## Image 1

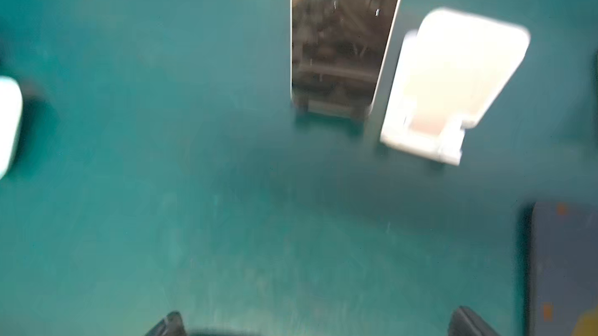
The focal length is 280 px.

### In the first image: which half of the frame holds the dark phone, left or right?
right

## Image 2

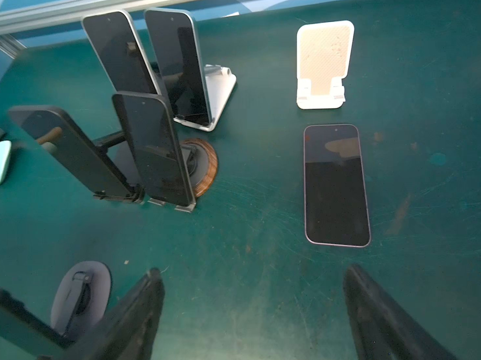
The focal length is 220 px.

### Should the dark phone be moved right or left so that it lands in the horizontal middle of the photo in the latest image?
right

